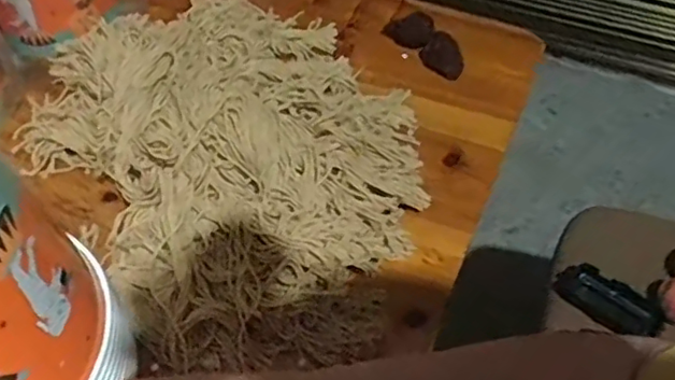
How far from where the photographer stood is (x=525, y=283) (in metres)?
1.172

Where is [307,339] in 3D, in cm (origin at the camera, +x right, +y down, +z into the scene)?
(-1.9, 9.5, 40.6)

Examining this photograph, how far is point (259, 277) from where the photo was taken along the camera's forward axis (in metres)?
0.406

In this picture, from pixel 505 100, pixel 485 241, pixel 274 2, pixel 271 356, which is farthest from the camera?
pixel 485 241

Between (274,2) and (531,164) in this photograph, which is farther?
(531,164)

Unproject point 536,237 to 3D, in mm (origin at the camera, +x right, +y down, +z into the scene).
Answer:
(397, 95, 1291)

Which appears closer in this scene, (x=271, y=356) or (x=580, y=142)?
(x=271, y=356)

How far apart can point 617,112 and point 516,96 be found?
0.997 m

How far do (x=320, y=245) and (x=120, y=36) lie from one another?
26.4cm

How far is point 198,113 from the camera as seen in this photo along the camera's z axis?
0.452 meters

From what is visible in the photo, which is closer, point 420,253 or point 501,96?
point 420,253

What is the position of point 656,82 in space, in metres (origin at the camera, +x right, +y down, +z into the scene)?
(0.704, -0.237, 1.450)

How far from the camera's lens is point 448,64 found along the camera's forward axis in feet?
1.858

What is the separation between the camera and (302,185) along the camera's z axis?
430 millimetres

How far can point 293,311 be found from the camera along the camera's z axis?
0.398 meters

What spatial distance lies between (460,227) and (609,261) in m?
0.497

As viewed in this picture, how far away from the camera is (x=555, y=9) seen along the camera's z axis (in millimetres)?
1618

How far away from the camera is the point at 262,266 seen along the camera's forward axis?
40.8 cm

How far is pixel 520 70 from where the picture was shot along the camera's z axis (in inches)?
22.71

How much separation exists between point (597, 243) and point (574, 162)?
596 mm

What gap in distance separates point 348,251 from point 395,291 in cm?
5.1

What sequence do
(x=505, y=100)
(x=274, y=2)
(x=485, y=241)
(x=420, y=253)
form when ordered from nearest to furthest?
(x=420, y=253), (x=505, y=100), (x=274, y=2), (x=485, y=241)

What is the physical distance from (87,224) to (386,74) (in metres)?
0.285
